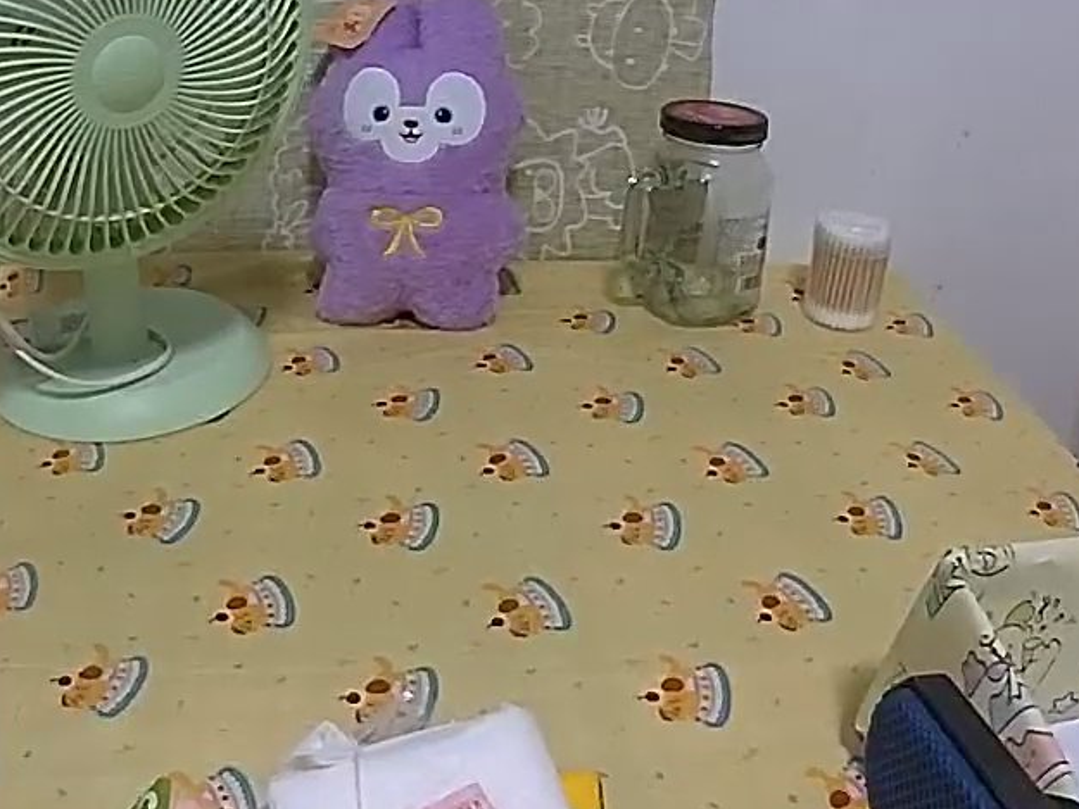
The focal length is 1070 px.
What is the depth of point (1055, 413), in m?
0.884
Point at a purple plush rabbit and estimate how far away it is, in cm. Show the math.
Location: (416, 119)
Edges: (320, 159), (508, 159)
Size in pixels = 508 − 320 = 188 px
True size ≈ 12.1 cm
Distance = focal length × true size / size in pixels = 1070 × 12.1 / 188 = 68.9 cm
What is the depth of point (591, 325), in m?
0.695
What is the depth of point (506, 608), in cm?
44.4
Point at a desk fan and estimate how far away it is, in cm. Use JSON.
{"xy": [90, 33], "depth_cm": 42.6}
